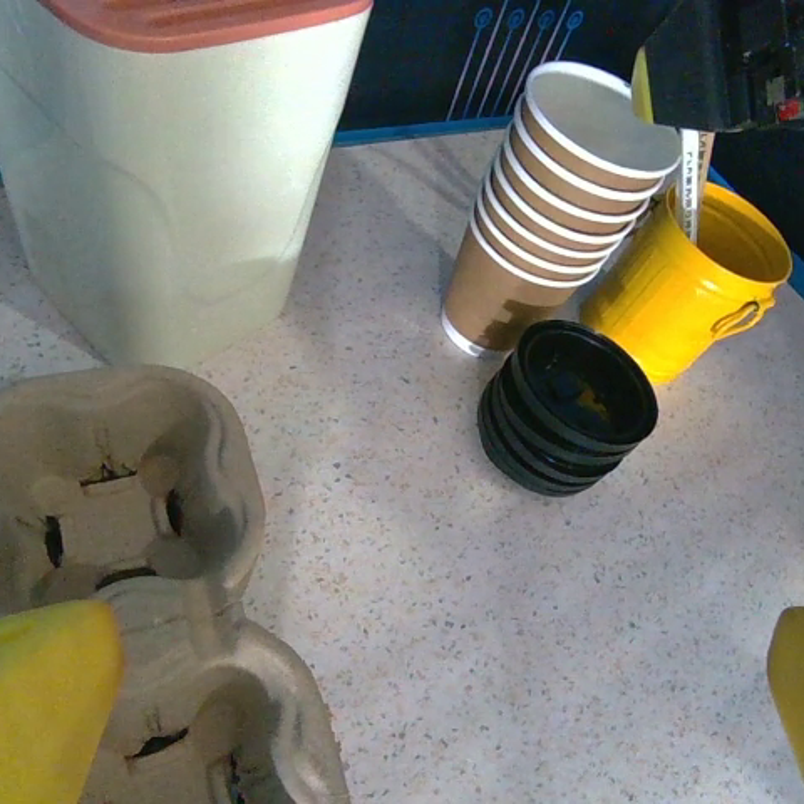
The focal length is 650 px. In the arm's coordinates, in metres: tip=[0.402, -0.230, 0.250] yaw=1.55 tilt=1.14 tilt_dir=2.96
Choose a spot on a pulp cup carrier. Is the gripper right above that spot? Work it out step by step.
Pulp cup carrier: pixel (97, 503)
Where the gripper would land: (286, 771)
Offset right in the picture ≈ -0.088 m
Offset up in the picture ≈ 0.097 m
Picture right, in the arm's axes = (cos(yaw), sin(yaw)) = (cos(1.55), sin(1.55)) = (0.021, 1.000)
Picture up, in the arm's axes = (-sin(yaw), cos(yaw)) = (-1.000, 0.021)
Move = offset right · picture right + offset up · picture up = -0.088 · (0.021, 1.000) + 0.097 · (-1.000, 0.021) = (-0.099, -0.086) m
New position = tip + move = (0.402, -0.230) + (-0.099, -0.086) = (0.303, -0.316) m
Length of the move = √((-0.099)² + (-0.086)²) = 0.131 m
Lined up (within 0.02 m)? 0.131 ≥ 0.02, so no
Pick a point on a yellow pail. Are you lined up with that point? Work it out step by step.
Yellow pail: pixel (684, 285)
Where the gripper would land: (286, 771)
Offset right in the picture ≈ 0.207 m
Offset up in the picture ≈ 0.279 m
Picture right, in the arm's axes = (cos(yaw), sin(yaw)) = (cos(1.55), sin(1.55)) = (0.021, 1.000)
Picture up, in the arm's axes = (-sin(yaw), cos(yaw)) = (-1.000, 0.021)
Move = offset right · picture right + offset up · picture up = 0.207 · (0.021, 1.000) + 0.279 · (-1.000, 0.021) = (-0.275, 0.213) m
New position = tip + move = (0.402, -0.230) + (-0.275, 0.213) = (0.127, -0.017) m
Length of the move = √((-0.275)² + 0.213²) = 0.348 m
Lined up (within 0.02 m)? 0.348 ≥ 0.02, so no
